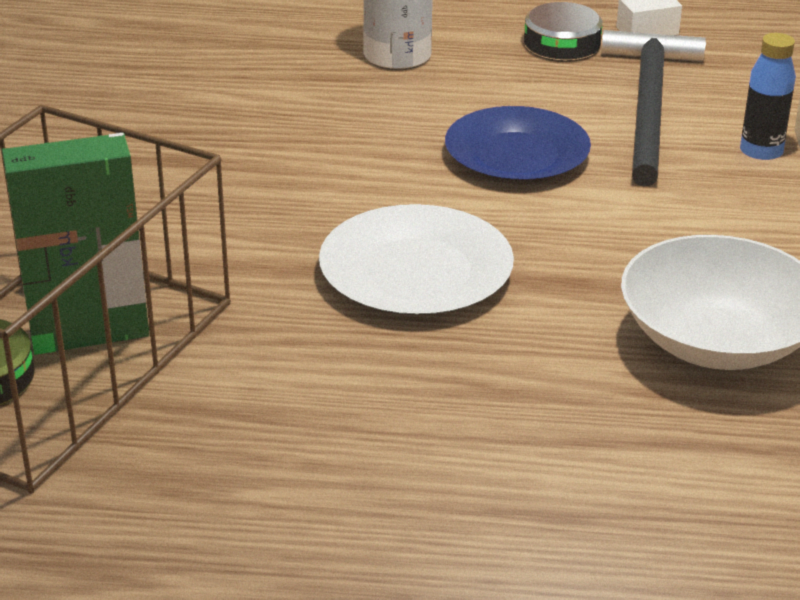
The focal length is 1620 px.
the spot at pixel <366, 98> depth value: 1.69 m
the box at <71, 228> camera range: 1.27 m
the block at <649, 16> → the box at <71, 228> length: 0.79 m
measured distance the spot at pixel <638, 397> to the plate at <416, 258>: 0.26 m
which nearer the bottle at <769, 99> or the block at <649, 16>: the bottle
the plate at <416, 258> depth estimate: 1.44 m
